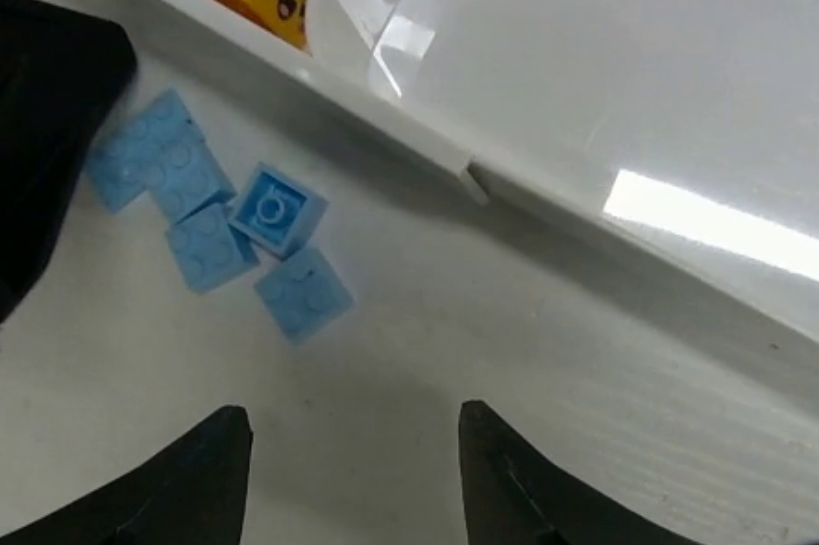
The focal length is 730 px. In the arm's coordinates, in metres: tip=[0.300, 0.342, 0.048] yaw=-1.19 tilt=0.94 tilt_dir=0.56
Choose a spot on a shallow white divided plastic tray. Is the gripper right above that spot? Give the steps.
Shallow white divided plastic tray: pixel (714, 65)
Where the gripper would land: (381, 410)
Offset right in the picture ≈ 0.074 m
Offset up in the picture ≈ 0.072 m
Picture right, in the arm's axes = (cos(yaw), sin(yaw)) = (cos(-1.19), sin(-1.19)) = (0.372, -0.928)
Picture up, in the arm's axes = (-sin(yaw), cos(yaw)) = (0.928, 0.372)
Move = offset right × picture right + offset up × picture up = 0.074 × (0.372, -0.928) + 0.072 × (0.928, 0.372) = (0.094, -0.042) m
New position = tip + move = (0.300, 0.342) + (0.094, -0.042) = (0.394, 0.300) m
Distance to move = √(0.094² + (-0.042)²) = 0.103 m
Lined up (within 0.02 m)? 0.103 ≥ 0.02, so no
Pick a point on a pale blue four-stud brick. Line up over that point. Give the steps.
Pale blue four-stud brick: pixel (213, 254)
Where the gripper would land: (381, 410)
Offset right in the picture ≈ -0.036 m
Offset up in the picture ≈ 0.037 m
Picture right, in the arm's axes = (cos(yaw), sin(yaw)) = (cos(-1.19), sin(-1.19)) = (0.372, -0.928)
Picture up, in the arm's axes = (-sin(yaw), cos(yaw)) = (0.928, 0.372)
Move = offset right × picture right + offset up × picture up = -0.036 × (0.372, -0.928) + 0.037 × (0.928, 0.372) = (0.021, 0.047) m
New position = tip + move = (0.300, 0.342) + (0.021, 0.047) = (0.321, 0.389) m
Distance to move = √(0.021² + 0.047²) = 0.051 m
Lined up before the move (within 0.02 m)? 0.051 ≥ 0.02, so no
